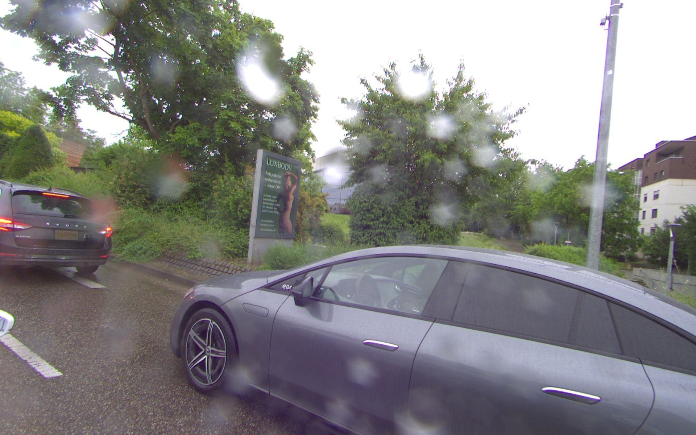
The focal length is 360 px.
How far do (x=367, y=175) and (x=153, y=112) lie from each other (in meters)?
9.10

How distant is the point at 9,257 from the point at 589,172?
4422 cm

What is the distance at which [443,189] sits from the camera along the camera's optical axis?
7688 mm

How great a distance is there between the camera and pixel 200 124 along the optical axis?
38.9ft

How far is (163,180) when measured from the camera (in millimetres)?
10876

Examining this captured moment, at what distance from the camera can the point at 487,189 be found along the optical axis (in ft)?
24.6

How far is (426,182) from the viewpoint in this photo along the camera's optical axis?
7190mm

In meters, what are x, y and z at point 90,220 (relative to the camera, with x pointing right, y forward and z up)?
(-4.43, 6.13, 0.11)

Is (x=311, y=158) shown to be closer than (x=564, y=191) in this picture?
Yes

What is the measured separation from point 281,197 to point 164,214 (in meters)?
4.39

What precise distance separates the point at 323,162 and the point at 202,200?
51.0m

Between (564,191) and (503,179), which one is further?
(564,191)

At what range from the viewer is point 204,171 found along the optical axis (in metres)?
11.0

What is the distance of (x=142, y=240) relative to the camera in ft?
29.2

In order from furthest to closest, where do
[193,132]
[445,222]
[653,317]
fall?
1. [193,132]
2. [445,222]
3. [653,317]

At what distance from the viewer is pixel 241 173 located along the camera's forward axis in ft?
37.8

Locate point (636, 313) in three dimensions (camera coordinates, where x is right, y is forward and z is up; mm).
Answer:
(1418, 1766, -411)

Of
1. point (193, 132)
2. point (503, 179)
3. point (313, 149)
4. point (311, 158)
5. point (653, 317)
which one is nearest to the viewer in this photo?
point (653, 317)

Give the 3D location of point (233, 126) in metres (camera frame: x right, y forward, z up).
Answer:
(-3.18, 9.78, 2.65)

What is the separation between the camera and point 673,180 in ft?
167

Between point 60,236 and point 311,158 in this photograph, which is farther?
point 311,158

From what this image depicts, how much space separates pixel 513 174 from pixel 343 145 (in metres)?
3.79

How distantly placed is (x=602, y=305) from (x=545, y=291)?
0.91 ft
